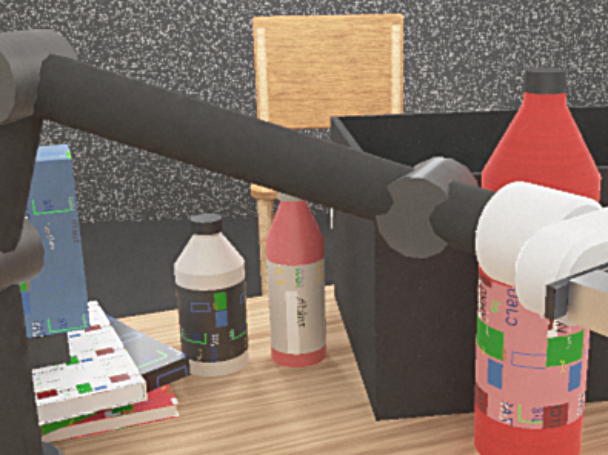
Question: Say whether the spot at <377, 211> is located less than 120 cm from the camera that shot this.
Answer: yes

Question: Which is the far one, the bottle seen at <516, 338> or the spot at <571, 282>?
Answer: bottle seen at <516, 338>

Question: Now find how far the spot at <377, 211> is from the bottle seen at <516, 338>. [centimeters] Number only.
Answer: 17.5

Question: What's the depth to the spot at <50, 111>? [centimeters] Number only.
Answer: 54.0

